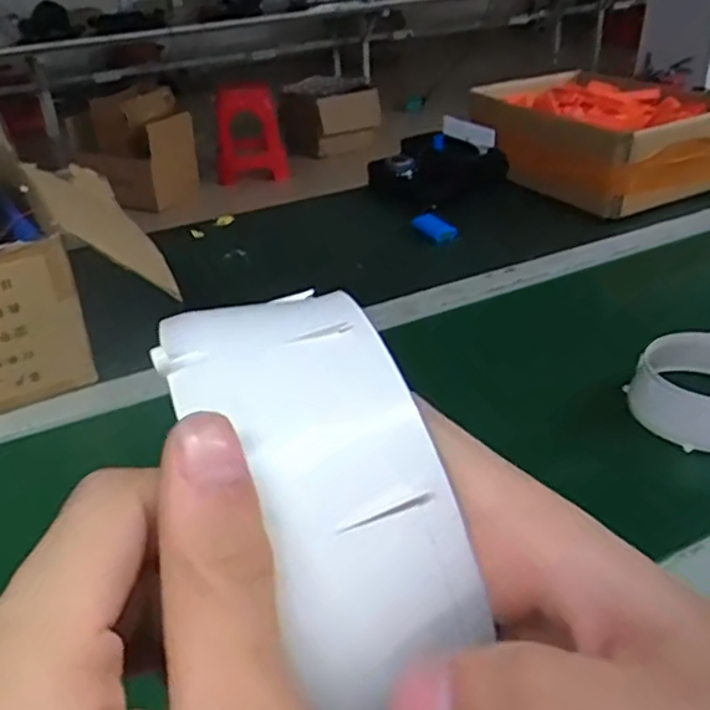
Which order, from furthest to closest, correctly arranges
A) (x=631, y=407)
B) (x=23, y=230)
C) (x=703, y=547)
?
(x=23, y=230) > (x=631, y=407) > (x=703, y=547)

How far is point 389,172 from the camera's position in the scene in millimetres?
1148

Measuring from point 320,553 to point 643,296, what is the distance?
1355 mm

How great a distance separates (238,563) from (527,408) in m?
0.690

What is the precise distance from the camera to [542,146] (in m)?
1.064

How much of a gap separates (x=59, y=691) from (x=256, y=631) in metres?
0.033

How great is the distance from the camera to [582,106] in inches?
43.61

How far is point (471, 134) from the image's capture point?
1.160m

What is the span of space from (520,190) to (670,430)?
60.0cm

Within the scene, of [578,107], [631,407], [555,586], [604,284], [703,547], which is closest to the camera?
[555,586]

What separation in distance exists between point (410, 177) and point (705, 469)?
0.681 metres

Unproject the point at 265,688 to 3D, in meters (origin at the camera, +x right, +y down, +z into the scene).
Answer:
(-0.015, 0.055, 0.118)

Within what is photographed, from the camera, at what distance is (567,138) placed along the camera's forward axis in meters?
1.016

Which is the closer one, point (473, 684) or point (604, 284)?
point (473, 684)

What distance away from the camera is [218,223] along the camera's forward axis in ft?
3.568

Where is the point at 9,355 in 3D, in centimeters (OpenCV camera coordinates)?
(-34.3, 0.0, 67.9)

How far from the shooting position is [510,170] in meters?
1.145

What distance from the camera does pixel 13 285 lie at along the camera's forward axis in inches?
25.00

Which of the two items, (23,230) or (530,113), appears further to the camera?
(530,113)

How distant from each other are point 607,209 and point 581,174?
66mm

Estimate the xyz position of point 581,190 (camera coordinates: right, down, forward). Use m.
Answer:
(0.338, -0.246, 1.049)

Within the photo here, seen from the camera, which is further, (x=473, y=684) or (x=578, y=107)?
(x=578, y=107)

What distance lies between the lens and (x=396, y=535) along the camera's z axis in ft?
0.490
